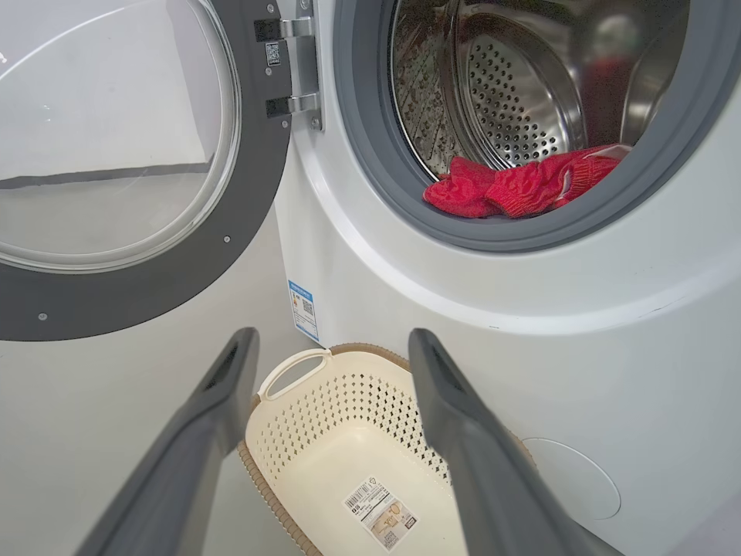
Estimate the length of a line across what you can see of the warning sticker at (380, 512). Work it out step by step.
True size ≈ 5.0 cm
Opposite edges: (365, 527), (396, 498)
Size in pixels = √((396 - 365)² + (527 - 498)²) = 42 px
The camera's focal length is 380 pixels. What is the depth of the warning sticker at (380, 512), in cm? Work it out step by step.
Distance = focal length · true size / size in pixels = 380 · 5.0 / 42 = 45.2 cm
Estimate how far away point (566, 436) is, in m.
0.36
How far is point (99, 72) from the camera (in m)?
0.33
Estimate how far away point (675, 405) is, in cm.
27.6
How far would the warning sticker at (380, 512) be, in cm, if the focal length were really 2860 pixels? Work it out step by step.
Distance = focal length · true size / size in pixels = 2860 · 5.0 / 42 = 340.5 cm
